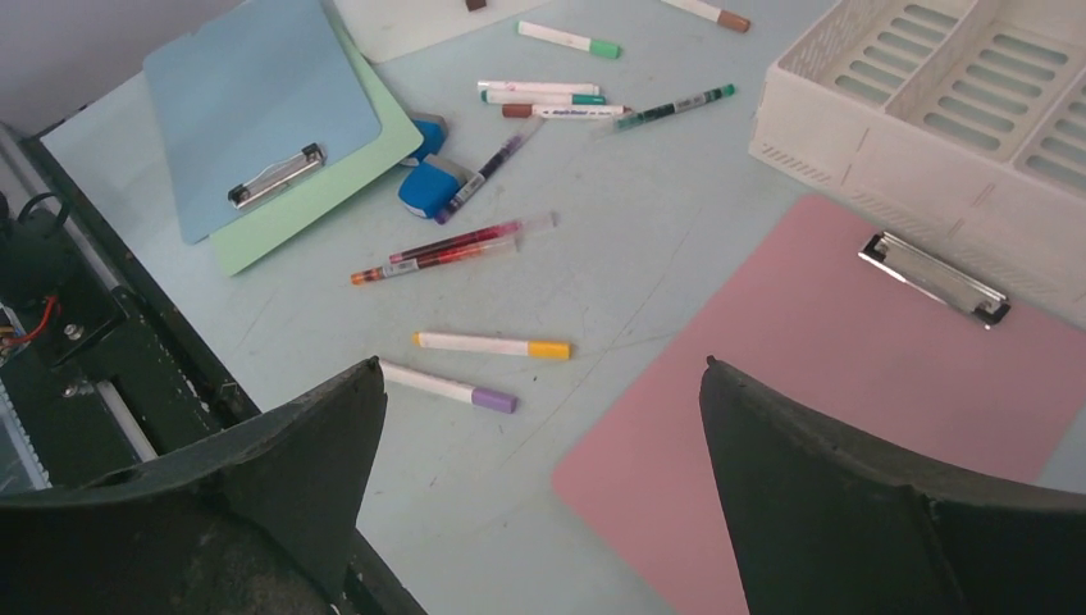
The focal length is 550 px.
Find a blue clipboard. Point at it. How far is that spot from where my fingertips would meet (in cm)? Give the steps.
Where the fingertips would meet: pixel (541, 370), depth ≈ 14.9 cm
Blue clipboard: pixel (258, 95), depth ≈ 59.0 cm
Ahead = object depth - fingertip depth = 59.0 - 14.9 = 44.1 cm
Right of the fingertips ≈ -31.0 cm
Down from the fingertips ≈ -24.5 cm
Total distance = sqrt(ahead^2 + right^2 + down^2) = sqrt(44.1^2 + (-31.0)^2 + (-24.5)^2) = 59.2 cm
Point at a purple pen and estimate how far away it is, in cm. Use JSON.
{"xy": [537, 121], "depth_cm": 52.4}
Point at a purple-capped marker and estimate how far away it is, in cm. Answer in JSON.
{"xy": [477, 396], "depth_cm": 39.6}
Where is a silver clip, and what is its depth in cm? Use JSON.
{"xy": [952, 287], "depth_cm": 38.6}
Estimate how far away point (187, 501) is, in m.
0.066
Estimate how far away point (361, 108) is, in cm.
54.3
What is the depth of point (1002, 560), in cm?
5.2
